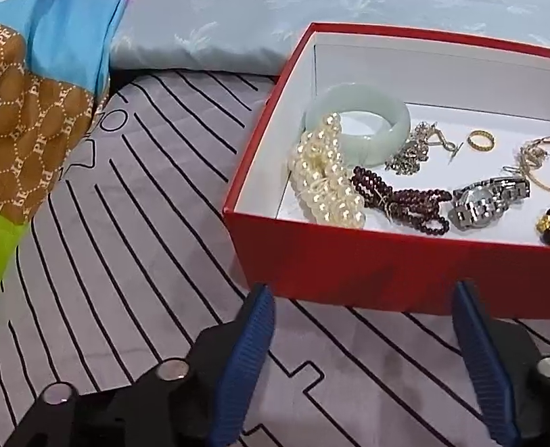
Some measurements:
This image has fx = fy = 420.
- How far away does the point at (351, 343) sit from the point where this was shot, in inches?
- 7.6 in
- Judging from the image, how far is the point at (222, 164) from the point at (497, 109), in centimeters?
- 21.3 cm
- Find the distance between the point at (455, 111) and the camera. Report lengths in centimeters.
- 29.1 cm
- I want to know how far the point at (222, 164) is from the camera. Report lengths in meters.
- 0.276 m
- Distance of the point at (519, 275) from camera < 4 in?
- No
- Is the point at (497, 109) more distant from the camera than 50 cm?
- No
